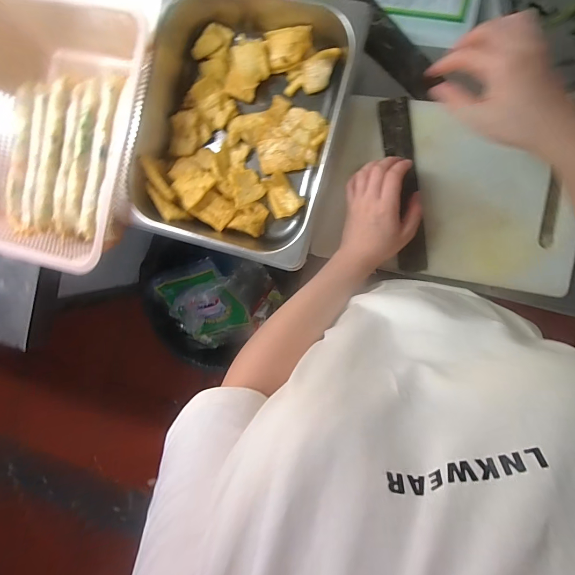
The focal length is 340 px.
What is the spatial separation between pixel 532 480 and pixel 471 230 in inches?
12.45

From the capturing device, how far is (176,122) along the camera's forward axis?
458mm

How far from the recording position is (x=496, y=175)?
40.0 cm

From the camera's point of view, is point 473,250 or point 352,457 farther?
point 473,250

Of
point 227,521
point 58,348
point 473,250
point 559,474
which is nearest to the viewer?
point 559,474

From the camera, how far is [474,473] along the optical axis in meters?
0.181

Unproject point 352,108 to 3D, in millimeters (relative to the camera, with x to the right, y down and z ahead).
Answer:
(87, -240, 429)

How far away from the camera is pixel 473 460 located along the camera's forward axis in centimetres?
18.6

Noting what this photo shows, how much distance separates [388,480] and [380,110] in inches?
15.79

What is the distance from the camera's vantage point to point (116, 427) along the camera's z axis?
1.722 m

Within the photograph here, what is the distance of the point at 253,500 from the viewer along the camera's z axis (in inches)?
7.82

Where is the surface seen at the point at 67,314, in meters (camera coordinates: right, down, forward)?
(-0.960, 0.103, 1.523)

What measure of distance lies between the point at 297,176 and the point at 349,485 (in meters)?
0.382

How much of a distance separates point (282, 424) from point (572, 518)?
0.468 ft

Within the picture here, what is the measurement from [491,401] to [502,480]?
48mm

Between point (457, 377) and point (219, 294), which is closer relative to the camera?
point (457, 377)

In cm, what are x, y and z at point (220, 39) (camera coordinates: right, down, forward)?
(-9.2, -34.5, 43.8)

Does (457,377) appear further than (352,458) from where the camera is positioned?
Yes

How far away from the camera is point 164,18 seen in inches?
15.47

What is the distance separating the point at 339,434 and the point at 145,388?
179.4cm

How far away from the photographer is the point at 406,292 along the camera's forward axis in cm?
36.7

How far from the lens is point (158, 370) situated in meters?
1.813

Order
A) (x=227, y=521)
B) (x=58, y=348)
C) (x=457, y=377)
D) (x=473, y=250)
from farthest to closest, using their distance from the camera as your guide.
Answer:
(x=58, y=348)
(x=473, y=250)
(x=457, y=377)
(x=227, y=521)
